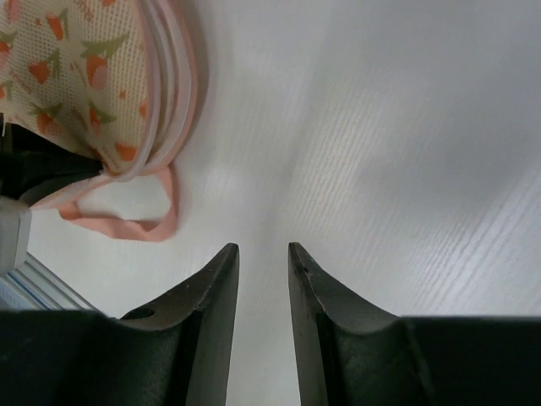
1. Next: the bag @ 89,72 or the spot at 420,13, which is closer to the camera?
I'd say the spot at 420,13.
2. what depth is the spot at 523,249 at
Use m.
About 0.176 m from the camera.
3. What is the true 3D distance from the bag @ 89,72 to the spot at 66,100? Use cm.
Somewhere around 3.9 cm.
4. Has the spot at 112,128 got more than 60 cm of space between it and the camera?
nope
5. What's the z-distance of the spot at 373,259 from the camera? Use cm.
About 21.8 cm.
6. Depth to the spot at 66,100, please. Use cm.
It's roughly 26.1 cm from the lens.
